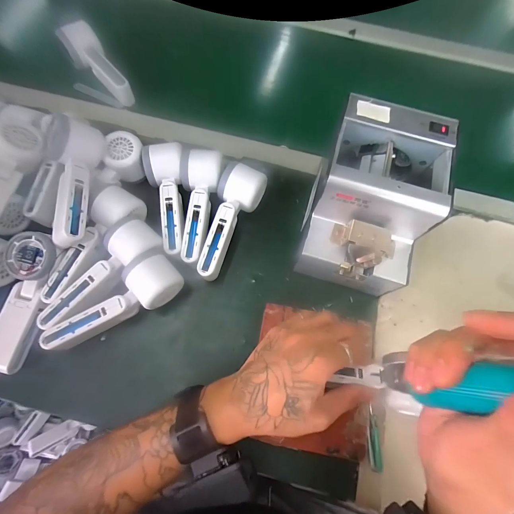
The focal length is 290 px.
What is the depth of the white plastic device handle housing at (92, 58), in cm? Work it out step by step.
Opposite edges: (69, 23), (126, 107)
Actual size ~ 17.0 cm
Apparent size = sqrt((126 - 69)**2 + (107 - 23)**2) = 102 px
Distance = focal length * actual size / apparent size = 290 * 17.0 / 102 = 48.3 cm
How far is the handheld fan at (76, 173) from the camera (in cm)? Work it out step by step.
Opposite edges: (66, 116), (66, 248)
Actual size ~ 16.6 cm
Apparent size = 248 - 116 = 132 px
Distance = focal length * actual size / apparent size = 290 * 16.6 / 132 = 36.5 cm
